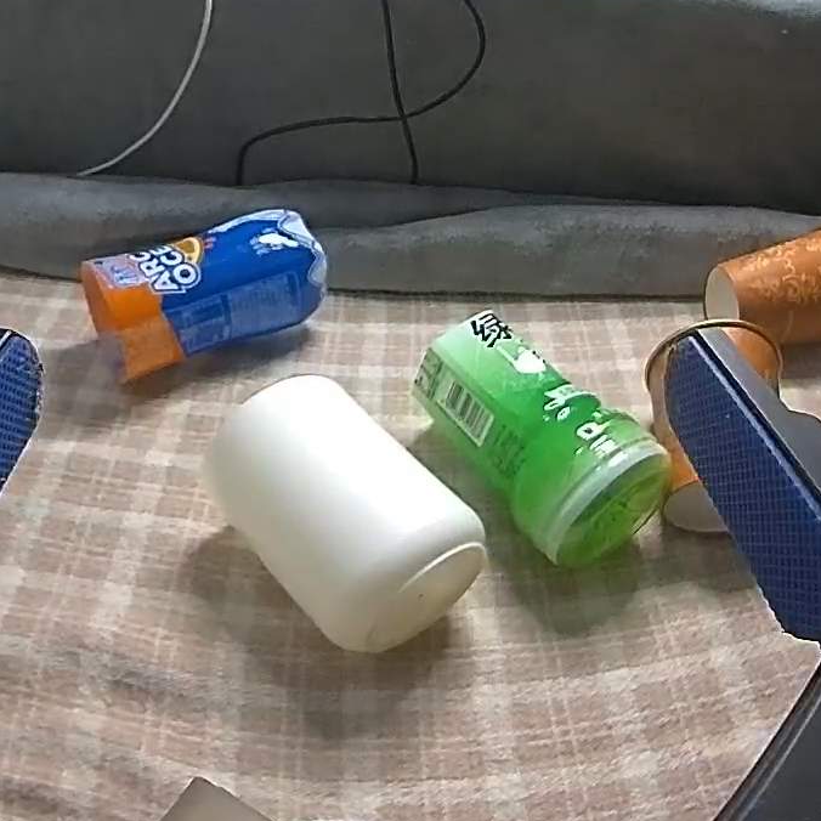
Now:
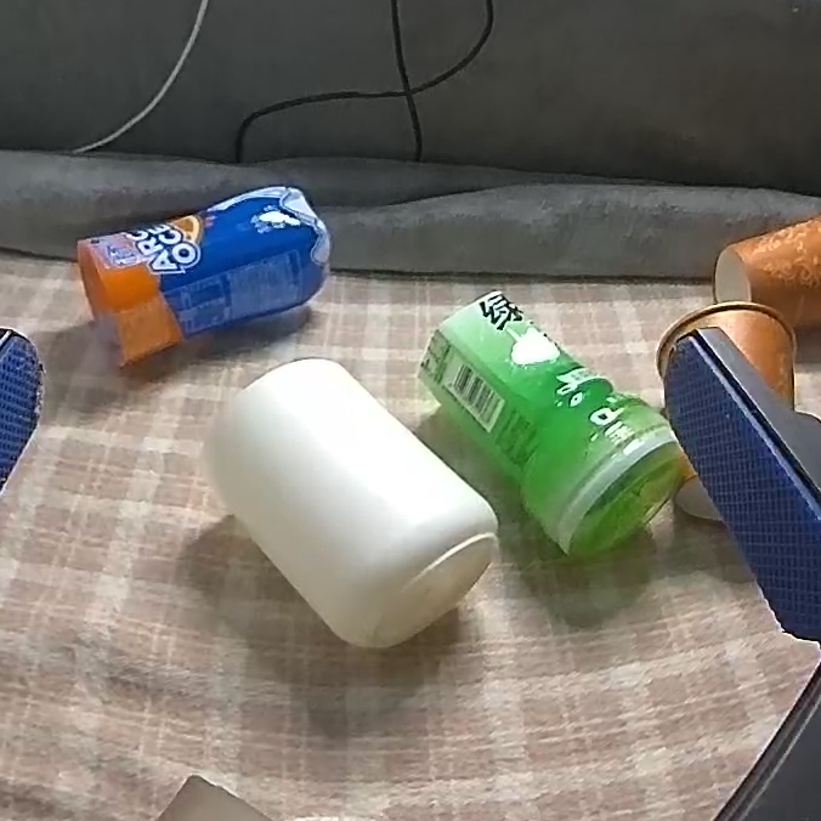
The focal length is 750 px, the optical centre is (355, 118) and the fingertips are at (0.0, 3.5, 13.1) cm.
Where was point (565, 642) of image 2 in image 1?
[554, 649]
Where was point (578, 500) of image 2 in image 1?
[565, 512]
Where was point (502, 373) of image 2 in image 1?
[492, 389]
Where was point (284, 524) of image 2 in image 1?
[281, 533]
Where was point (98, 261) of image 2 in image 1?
[102, 281]
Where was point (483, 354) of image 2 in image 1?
[474, 371]
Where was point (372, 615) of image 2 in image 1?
[366, 620]
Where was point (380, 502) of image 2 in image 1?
[374, 513]
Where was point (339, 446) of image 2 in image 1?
[334, 459]
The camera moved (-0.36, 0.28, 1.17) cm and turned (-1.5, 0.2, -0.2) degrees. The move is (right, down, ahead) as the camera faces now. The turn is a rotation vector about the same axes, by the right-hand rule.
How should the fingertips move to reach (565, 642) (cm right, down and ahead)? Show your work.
In image 1: (554, 649)
Lens distortion: too large to triangulate
Estimated depth ~ 21.8 cm
Right of the camera ~ 7.7 cm
Down from the camera ~ 19.3 cm
Offset = (right, down, depth) - fingertips = (7.7, 19.3, 21.8) - (0.0, 3.5, 13.1) = (7.7, 15.8, 8.7) cm
Would closing now pinch that exact spot? no
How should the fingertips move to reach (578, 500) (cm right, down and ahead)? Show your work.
In image 1: (565, 512)
Lens distortion: too large to triangulate
Estimated depth ~ 23.4 cm
Right of the camera ~ 8.0 cm
Down from the camera ~ 13.6 cm
Offset = (right, down, depth) - fingertips = (8.0, 13.6, 23.4) - (0.0, 3.5, 13.1) = (8.0, 10.1, 10.3) cm
Would closing now pinch that exact spot? no
